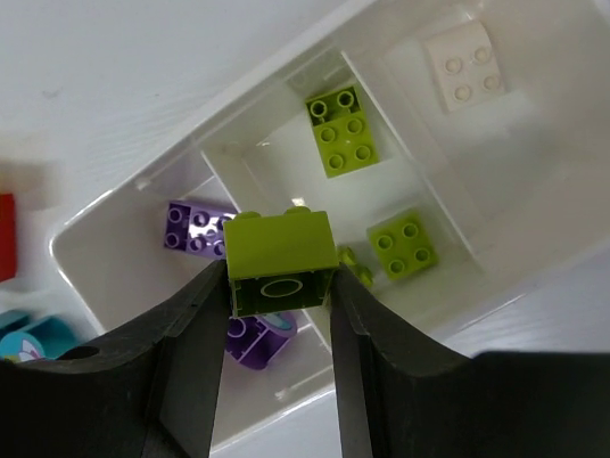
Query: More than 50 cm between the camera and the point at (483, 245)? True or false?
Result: false
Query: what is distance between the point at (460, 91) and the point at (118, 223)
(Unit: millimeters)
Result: 209
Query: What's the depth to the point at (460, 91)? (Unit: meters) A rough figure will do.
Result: 0.25
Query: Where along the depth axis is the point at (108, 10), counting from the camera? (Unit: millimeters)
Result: 291
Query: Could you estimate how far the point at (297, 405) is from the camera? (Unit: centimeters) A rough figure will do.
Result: 21
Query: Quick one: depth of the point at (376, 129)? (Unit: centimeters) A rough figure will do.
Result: 27
